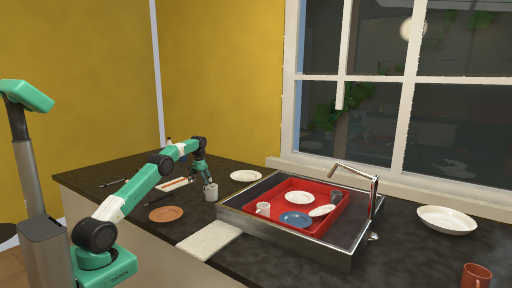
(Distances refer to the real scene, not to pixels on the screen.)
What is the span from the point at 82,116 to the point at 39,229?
110.18 inches

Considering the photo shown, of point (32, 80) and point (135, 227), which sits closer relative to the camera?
point (135, 227)

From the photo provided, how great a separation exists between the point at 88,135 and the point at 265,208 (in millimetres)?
2870

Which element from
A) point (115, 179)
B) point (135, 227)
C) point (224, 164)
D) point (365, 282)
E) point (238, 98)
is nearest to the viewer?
point (365, 282)

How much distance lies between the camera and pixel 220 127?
2.930 m

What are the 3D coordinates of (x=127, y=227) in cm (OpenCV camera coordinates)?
(-75.5, 49.0, 160.5)

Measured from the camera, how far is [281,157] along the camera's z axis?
2535 mm

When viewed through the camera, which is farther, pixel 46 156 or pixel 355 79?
pixel 46 156

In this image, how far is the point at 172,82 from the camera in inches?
127.13

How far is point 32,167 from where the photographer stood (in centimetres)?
95.0

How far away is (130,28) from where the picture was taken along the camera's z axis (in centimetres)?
354.6

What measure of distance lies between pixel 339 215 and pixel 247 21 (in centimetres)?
187.1

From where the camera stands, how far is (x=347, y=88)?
91.90 inches

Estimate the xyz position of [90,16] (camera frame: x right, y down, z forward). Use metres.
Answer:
(-1.904, -1.467, 3.145)

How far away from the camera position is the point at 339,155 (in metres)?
2.543

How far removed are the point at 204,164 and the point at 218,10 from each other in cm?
177.4

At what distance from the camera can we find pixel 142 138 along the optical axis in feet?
12.891

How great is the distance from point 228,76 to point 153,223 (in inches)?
67.49

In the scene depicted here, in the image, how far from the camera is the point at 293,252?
1.204 m

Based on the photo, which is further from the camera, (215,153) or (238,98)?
(215,153)

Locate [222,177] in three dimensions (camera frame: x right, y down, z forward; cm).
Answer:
(-25.4, 25.4, 207.5)

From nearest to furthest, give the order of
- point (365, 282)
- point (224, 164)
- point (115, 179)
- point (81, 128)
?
point (365, 282) < point (115, 179) < point (224, 164) < point (81, 128)

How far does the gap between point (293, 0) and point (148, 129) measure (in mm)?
2763
